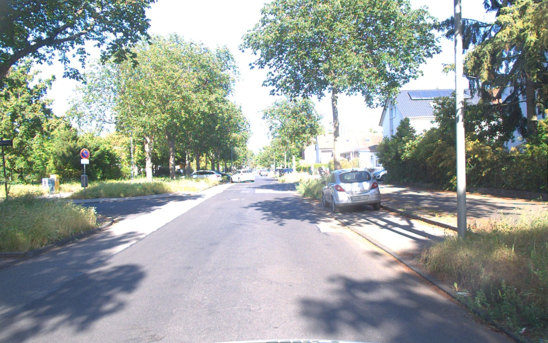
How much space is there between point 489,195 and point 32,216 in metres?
15.8

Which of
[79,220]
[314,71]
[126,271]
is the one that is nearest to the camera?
[126,271]

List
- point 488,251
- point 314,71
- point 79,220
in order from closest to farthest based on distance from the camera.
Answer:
point 488,251 → point 79,220 → point 314,71

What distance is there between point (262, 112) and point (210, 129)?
6.24 metres

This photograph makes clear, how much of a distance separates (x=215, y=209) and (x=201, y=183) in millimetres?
20002

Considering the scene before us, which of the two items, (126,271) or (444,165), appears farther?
(444,165)

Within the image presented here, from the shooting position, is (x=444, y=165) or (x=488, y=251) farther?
(x=444, y=165)

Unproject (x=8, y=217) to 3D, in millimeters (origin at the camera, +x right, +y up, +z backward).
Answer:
(-6835, -1168, -11669)

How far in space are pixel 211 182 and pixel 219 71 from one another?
9861 millimetres

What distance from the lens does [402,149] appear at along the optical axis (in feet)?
98.8

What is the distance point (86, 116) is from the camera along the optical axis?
100 ft

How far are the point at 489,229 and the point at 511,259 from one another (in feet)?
8.20

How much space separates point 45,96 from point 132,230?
80.7 feet

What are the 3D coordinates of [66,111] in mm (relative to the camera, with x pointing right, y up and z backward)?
(-15901, 4042, -34503)

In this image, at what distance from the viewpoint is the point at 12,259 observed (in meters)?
8.96

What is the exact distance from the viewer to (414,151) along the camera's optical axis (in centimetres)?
2550

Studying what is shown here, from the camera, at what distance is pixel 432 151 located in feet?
81.7

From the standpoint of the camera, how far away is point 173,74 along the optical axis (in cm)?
2889

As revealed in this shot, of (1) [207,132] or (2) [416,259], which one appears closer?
(2) [416,259]

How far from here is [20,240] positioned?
9.61 meters

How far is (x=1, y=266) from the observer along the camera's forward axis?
843 cm

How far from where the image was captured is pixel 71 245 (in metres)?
10.4

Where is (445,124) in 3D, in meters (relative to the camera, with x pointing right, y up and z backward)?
(8.44, 2.12, -23.32)
